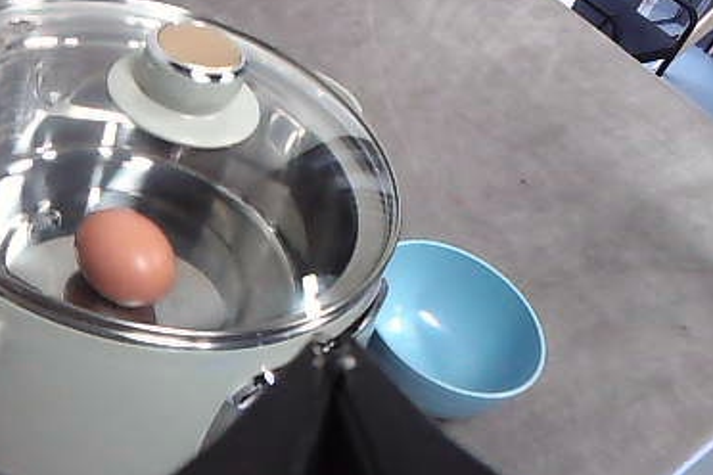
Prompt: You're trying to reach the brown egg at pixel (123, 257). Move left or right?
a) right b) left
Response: b)

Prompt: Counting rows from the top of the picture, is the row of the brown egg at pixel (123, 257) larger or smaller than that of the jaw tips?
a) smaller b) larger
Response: a)

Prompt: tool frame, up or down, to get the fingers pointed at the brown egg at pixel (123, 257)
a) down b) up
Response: a)

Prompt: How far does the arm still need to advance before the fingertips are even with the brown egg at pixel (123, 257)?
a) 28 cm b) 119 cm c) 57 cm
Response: a)

